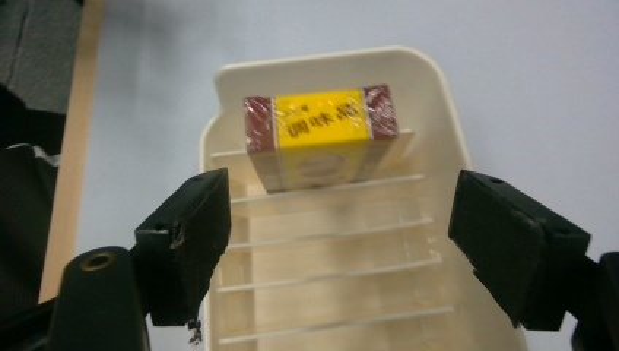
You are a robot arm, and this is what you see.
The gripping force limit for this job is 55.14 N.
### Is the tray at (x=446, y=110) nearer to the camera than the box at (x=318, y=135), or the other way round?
the box

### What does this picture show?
It shows a black gripper over a cream ridged container that holds a yellow and dark red box wrapped in shiny clear film.

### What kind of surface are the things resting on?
They are on a plain, pale tabletop with a light brown edge.

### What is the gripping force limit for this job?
55.14 N

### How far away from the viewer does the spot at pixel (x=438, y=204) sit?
6.8 inches

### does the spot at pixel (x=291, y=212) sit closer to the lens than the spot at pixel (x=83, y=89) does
yes

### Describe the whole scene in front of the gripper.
A cream plastic container with raised ridges across its bottom sits on a pale table, and a yellow and dark red package is near its far end. Two black gripper fingers come in from the left and right. A dark area is visible past the table's edge on the left.

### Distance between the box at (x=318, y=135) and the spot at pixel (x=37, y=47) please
50.4 inches

